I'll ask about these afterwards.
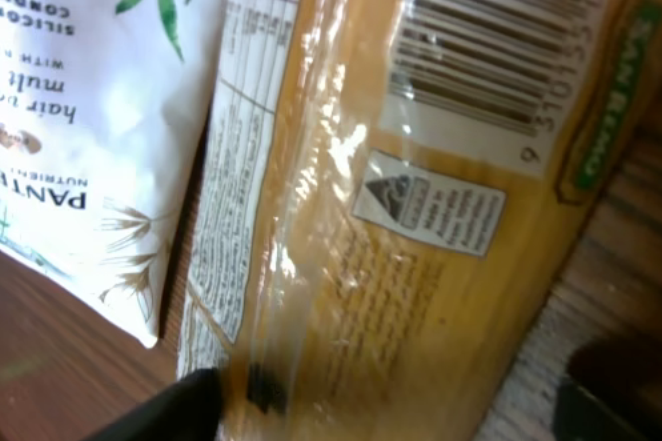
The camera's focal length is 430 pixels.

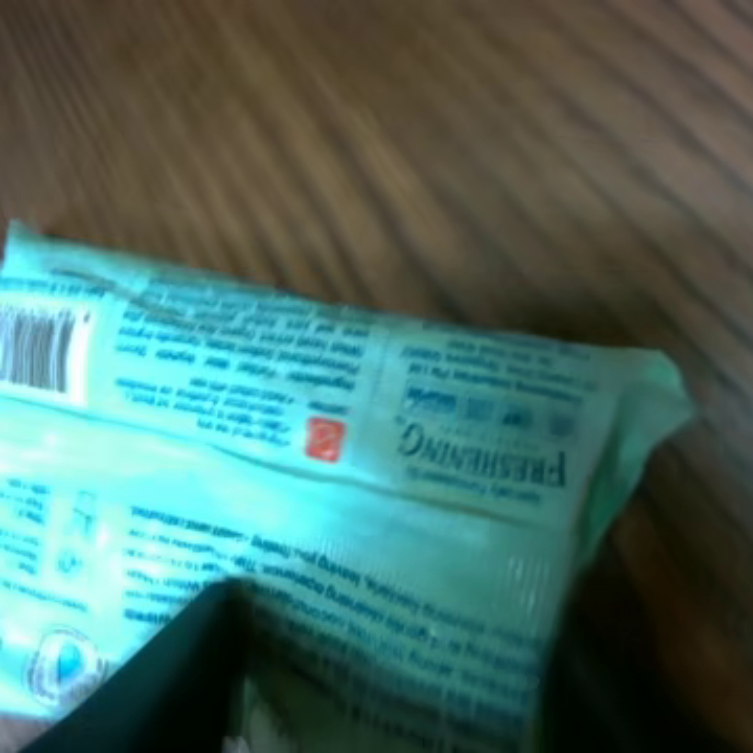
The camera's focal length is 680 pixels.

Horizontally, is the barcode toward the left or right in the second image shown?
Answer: left
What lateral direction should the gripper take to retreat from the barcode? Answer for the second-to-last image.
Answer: left
